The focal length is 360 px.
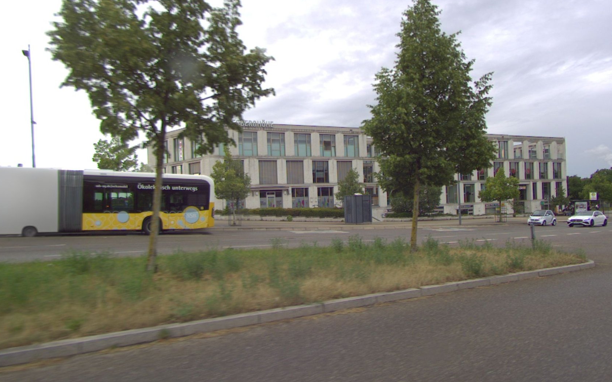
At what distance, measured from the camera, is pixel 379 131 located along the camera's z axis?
10.7 meters

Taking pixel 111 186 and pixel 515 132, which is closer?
pixel 111 186

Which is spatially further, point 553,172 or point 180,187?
point 553,172

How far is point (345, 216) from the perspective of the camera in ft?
117

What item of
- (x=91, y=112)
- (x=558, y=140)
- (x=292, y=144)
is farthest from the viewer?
(x=558, y=140)

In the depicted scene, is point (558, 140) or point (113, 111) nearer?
point (113, 111)

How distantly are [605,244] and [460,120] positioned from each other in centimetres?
808

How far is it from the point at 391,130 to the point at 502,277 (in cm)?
462

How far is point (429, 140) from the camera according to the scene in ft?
33.2

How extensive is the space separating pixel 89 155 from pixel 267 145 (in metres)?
32.2

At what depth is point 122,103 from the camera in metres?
5.45

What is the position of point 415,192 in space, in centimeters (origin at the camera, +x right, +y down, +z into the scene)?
(310, 5, 1034)

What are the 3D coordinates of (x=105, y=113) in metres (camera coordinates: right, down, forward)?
(-3.63, -1.36, 6.47)

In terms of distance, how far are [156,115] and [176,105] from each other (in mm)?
1156

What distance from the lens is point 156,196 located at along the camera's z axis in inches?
261

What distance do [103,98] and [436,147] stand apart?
27.1ft

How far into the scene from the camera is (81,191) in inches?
725

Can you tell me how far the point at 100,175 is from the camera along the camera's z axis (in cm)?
1864

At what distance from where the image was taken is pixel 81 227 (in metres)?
18.1

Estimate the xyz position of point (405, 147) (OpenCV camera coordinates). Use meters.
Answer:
(2.81, -1.16, 10.25)

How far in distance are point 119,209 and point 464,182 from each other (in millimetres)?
64056

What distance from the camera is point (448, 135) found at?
10128 mm

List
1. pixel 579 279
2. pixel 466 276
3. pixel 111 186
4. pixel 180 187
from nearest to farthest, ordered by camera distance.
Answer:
pixel 466 276
pixel 579 279
pixel 111 186
pixel 180 187
